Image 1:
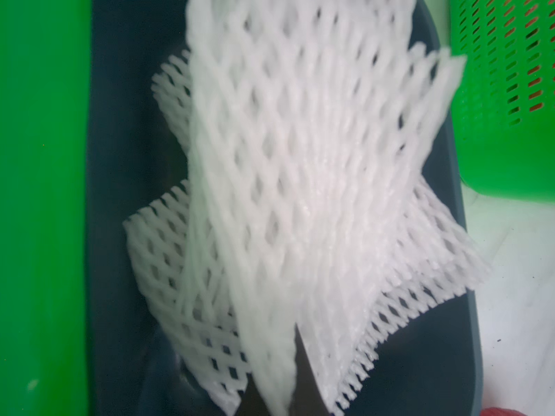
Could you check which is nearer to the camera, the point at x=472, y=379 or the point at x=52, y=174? The point at x=52, y=174
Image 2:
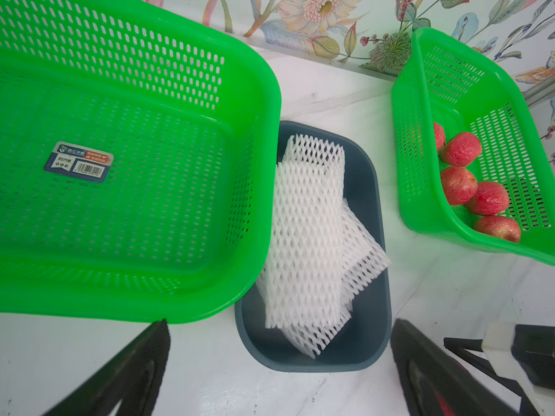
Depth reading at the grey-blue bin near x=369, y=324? 25.2 cm
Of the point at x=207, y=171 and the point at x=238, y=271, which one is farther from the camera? The point at x=207, y=171
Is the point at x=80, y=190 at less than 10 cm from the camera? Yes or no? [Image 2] No
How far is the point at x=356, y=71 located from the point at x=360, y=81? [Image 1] 0.3 cm
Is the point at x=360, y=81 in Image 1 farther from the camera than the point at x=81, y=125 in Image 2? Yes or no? No
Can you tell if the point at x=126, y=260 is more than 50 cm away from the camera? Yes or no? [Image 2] No
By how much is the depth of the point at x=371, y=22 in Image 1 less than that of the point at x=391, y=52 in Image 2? 39.1 cm
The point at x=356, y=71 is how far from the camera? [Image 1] 7.3 cm
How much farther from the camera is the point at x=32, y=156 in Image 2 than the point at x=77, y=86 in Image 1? 18.0 cm
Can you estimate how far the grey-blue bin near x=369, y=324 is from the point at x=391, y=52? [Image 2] 48.7 cm
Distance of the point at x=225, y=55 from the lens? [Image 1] 6.2 cm
